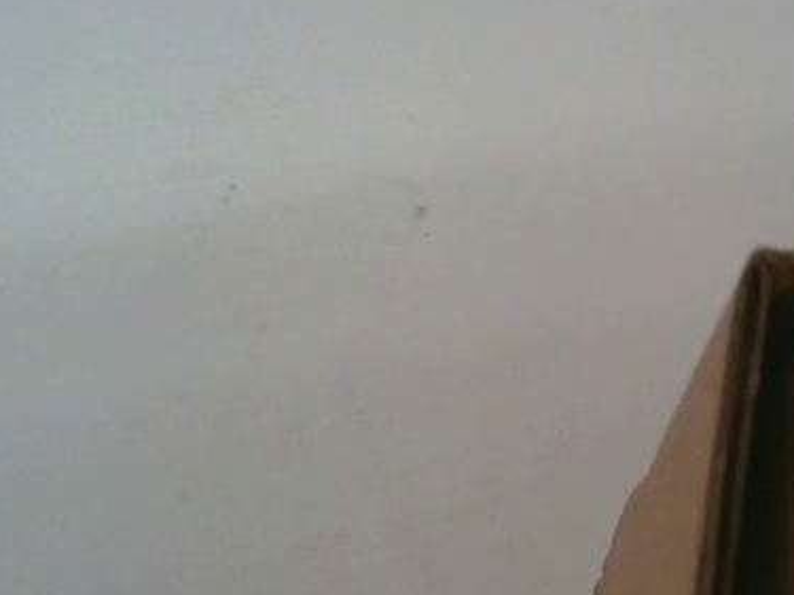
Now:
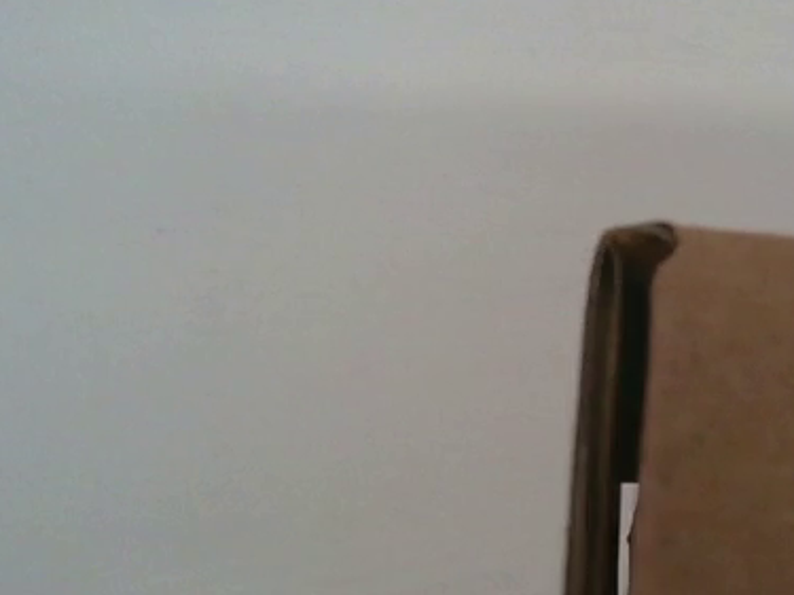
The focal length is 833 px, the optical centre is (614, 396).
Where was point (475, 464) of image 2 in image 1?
[80, 496]
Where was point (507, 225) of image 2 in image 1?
[122, 174]
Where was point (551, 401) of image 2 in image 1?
[212, 380]
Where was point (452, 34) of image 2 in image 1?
out of view
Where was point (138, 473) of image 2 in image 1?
out of view
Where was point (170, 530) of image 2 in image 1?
out of view
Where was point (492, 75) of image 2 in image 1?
[91, 17]
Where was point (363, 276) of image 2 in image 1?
out of view
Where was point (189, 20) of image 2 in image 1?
out of view
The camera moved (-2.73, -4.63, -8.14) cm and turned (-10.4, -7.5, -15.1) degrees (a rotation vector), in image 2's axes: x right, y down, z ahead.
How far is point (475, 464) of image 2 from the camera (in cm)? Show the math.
Same point in image 1: (80, 496)
Lens distortion: small
With the camera's turn undone = (80, 496) rotated by (10.4, 7.5, 15.1) degrees = (230, 224)
Parallax in x = 230 - 475 = -245 px
Pixels from centre = 230 - 614 = -384 px
Depth = (focal length * move right - pixels from centre * move ahead) / parallax = (833 * (-2.73) - (-384) * (-8.14)) / (-245) = (-2274.09 - 3125.76) / (-245) = -5399.85 / (-245) = 22.0 cm
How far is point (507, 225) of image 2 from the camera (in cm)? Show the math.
Same point in image 1: (122, 174)
Lens distortion: small
With the camera's turn undone = (122, 174) rotated by (10.4, 7.5, 15.1) degrees = (320, -89)
Parallax in y = -89 - 225 = -314 px
Pixels from centre = -89 - 396 = -485 px
Depth = (focal length * move down - pixels from centre * move ahead) / parallax = (833 * (-4.63) - (-485) * (-8.14)) / (-314) = (-3856.79 - 3947.9) / (-314) = -7804.69 / (-314) = 24.9 cm
